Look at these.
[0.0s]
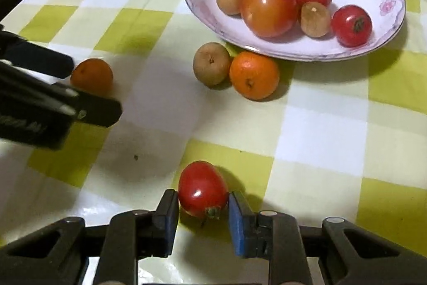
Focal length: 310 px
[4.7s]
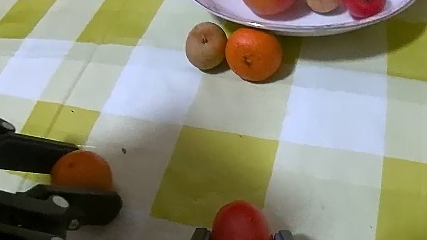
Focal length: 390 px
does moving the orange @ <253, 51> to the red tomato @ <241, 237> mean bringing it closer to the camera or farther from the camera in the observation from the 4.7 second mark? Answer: Closer.
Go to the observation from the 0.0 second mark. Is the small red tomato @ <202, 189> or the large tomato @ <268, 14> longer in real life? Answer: The large tomato.
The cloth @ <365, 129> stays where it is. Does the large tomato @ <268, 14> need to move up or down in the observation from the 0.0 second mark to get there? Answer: Down.
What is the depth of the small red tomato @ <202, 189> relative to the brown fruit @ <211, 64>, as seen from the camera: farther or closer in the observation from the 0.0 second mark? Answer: Closer.
